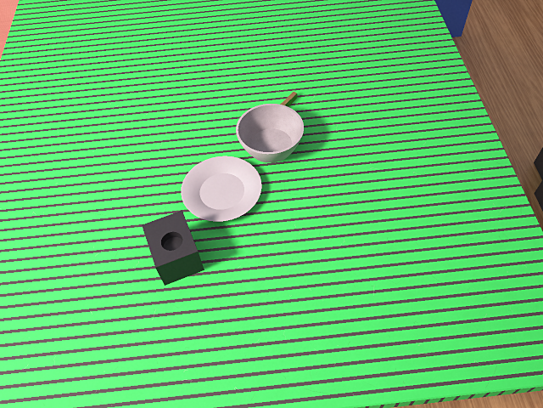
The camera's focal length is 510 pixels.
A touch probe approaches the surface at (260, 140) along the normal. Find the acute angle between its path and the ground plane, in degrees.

90

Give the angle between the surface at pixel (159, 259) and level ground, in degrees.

1

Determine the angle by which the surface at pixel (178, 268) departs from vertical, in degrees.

0

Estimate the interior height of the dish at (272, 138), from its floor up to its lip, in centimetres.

4.7

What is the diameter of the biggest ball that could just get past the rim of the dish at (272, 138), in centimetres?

11.9

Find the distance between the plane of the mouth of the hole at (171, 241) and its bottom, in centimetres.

1.6

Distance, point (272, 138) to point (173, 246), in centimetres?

31.2

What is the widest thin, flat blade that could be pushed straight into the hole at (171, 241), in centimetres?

3.5

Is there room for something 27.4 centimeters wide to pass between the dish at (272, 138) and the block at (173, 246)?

no

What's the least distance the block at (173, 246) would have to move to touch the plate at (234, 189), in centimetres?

2.4

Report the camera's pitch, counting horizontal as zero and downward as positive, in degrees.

55

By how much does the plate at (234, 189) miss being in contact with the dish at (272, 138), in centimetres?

1.5

